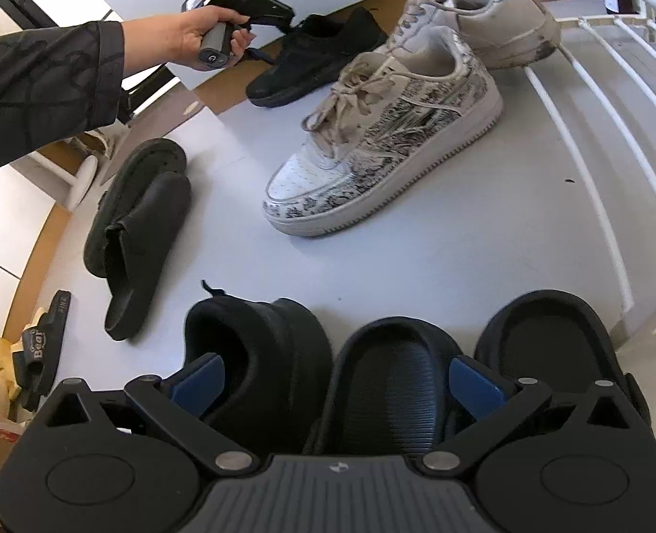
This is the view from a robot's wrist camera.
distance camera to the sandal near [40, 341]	0.601 m.
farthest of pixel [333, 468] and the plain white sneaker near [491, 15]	The plain white sneaker near [491, 15].
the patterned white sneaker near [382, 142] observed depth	0.320 m.
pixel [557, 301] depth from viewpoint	0.180 m.
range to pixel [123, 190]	0.554 m.
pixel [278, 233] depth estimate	0.414 m.
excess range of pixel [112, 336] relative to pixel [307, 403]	0.195 m.
